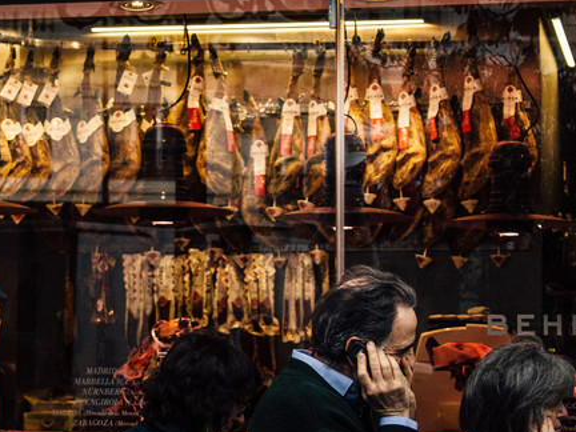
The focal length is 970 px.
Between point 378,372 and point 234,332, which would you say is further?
point 234,332

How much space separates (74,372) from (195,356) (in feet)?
10.3

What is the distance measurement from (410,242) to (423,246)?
94mm

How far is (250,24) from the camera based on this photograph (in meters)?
5.87

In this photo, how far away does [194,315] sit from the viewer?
5.99 metres

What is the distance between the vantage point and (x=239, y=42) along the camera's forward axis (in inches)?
242

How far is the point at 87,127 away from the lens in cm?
617

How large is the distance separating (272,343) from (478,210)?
4.90 feet

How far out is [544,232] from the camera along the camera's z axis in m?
6.08

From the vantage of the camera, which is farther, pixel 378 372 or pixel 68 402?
pixel 68 402

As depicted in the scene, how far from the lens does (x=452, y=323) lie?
19.2 feet

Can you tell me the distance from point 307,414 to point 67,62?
14.2 feet

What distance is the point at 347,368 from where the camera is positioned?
267 cm

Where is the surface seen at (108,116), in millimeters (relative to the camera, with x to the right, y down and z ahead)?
(-1155, -642, 6185)

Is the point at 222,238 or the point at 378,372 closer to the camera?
the point at 378,372

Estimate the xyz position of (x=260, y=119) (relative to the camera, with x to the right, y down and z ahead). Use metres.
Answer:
(-0.18, -0.62, 6.22)

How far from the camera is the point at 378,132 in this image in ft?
19.5

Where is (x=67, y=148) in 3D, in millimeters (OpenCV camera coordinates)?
(-1413, -434, 6117)

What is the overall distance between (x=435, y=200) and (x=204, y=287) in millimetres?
1514

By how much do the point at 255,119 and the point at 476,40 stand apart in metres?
1.45

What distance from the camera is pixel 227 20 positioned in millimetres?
5803
